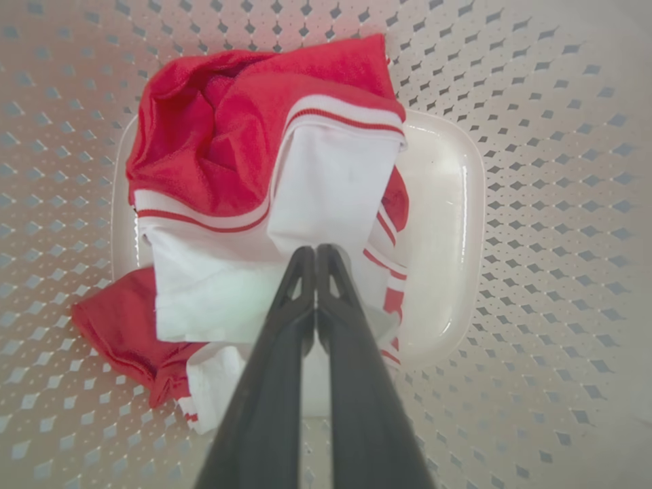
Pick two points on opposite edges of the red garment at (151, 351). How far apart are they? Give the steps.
True size ~ 7.9 cm
Endpoints: (107, 287), (183, 397)
Size in the image = sqrt((183 - 107)**2 + (397 - 287)**2) = 134 px
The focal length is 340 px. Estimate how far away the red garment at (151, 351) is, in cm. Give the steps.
Distance = focal length * true size / size in the image = 340 * 7.9 / 134 = 20.0 cm
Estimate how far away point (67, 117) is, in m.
0.153
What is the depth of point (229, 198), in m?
0.199
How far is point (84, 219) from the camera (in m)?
0.179
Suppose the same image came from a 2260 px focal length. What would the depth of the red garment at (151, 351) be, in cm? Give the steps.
Distance = focal length * true size / size in the image = 2260 * 7.9 / 134 = 133.2 cm
